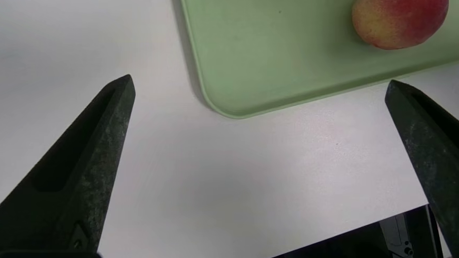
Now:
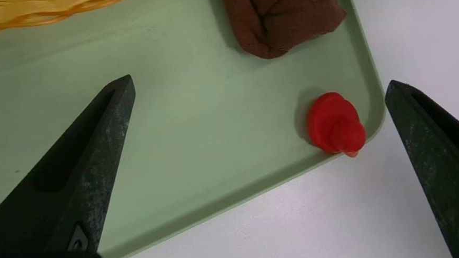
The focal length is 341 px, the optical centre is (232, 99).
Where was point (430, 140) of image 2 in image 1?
on the gripper
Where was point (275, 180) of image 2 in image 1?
[448, 63]
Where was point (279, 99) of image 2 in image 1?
out of view
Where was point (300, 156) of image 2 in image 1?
out of view
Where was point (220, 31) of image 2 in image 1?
out of view
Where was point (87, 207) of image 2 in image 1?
on the gripper
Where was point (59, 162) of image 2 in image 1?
on the gripper
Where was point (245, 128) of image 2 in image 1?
hidden
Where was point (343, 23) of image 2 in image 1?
out of view
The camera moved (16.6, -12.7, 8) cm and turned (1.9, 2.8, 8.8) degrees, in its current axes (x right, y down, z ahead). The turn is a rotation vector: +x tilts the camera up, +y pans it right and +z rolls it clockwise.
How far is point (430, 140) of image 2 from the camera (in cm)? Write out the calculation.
In image 1: it moves with the camera, so can't triangulate
Depth by eye ≈ 9.4 cm
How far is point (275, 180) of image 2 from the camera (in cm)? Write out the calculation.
In image 1: (448, 63)
Lens distortion: small
Without the rotation = (448, 63) rotated by (-1.9, -2.8, -8.8) degrees = (418, 45)
Parallax in x = 418 - 275 = 143 px
Pixels from centre = 418 - 232 = 186 px
Depth = (focal length × move right - pixels from centre × move ahead) / parallax = (341 × 16.6 - 186 × 8) / 143 = (5660.6 - 1488) / 143 = 4172.6 / 143 = 29.2 cm
